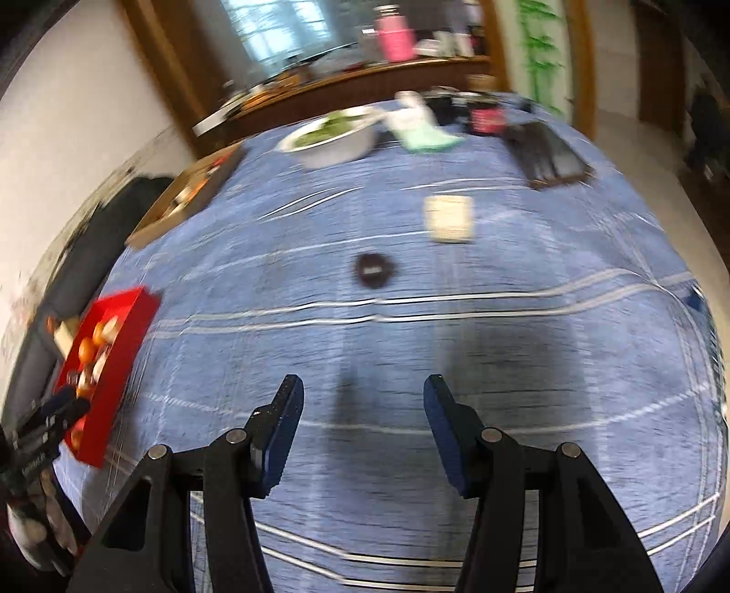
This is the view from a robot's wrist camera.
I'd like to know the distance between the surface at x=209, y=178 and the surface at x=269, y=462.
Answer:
53.6 cm.
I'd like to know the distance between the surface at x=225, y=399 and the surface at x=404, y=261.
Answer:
16.5 cm.
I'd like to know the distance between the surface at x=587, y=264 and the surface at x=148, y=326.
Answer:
43.3 cm.
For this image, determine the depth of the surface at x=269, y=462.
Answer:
6.8 cm.
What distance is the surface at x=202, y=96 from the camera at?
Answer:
84.5 cm.
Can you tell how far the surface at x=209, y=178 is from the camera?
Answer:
43.3 cm.
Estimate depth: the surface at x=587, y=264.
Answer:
14.5 cm.
